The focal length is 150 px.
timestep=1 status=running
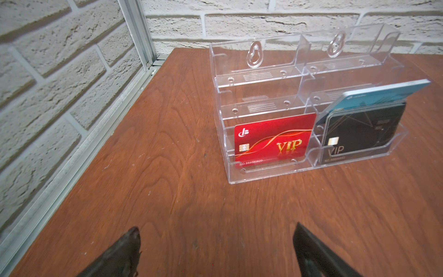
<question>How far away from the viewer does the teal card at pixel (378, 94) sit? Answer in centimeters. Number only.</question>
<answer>14.1</answer>
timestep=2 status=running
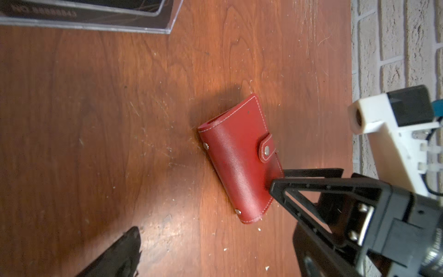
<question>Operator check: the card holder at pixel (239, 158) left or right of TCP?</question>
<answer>right</answer>
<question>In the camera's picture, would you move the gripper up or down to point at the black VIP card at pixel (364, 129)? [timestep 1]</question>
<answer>up</answer>
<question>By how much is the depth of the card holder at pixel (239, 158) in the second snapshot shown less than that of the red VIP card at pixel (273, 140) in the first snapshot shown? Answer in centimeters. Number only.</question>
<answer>2.3</answer>
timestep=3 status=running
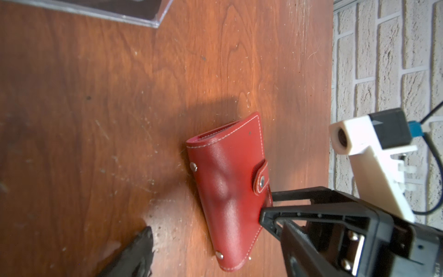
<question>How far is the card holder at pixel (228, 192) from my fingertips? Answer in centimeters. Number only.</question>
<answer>2.6</answer>
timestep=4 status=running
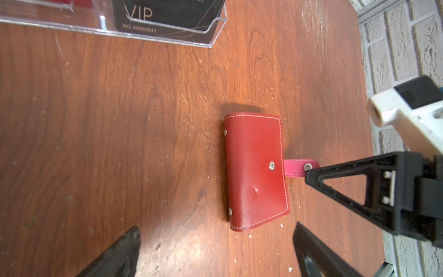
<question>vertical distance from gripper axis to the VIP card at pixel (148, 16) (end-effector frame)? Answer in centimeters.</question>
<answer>up 11.6</answer>
